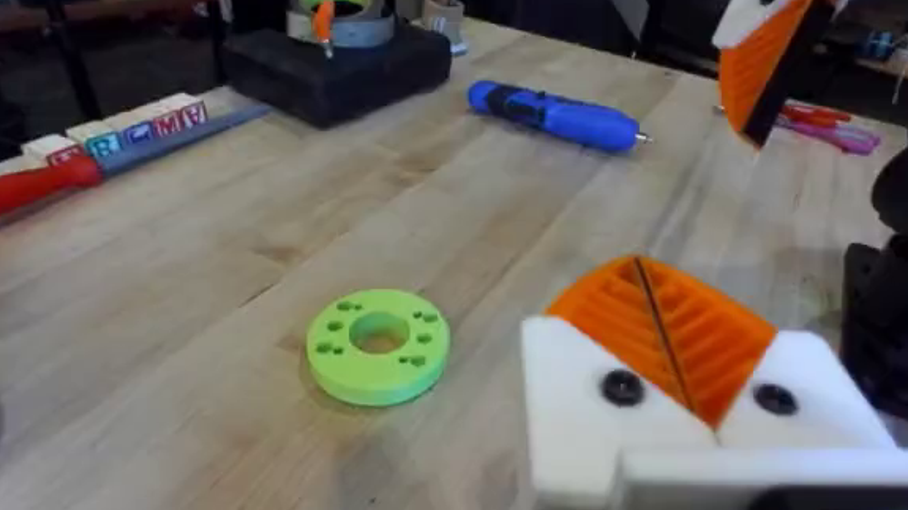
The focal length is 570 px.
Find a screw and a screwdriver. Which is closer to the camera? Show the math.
Screw: at (621, 382), depth: about 11.2 cm
Screwdriver: at (592, 125), depth: about 63.4 cm
Comparison: 11.2 < 63.4
Closer to the camera: screw
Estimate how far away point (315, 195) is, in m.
0.53
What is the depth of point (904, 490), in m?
0.08
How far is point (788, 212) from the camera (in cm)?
58.5
